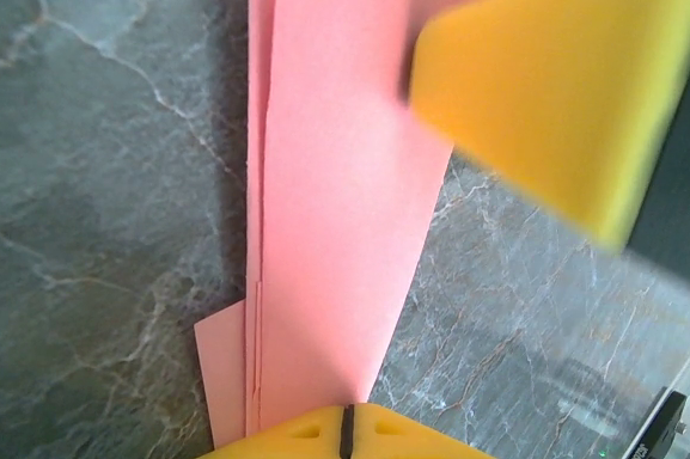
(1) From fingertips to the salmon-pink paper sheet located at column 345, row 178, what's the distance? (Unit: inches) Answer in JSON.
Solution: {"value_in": 2.0}
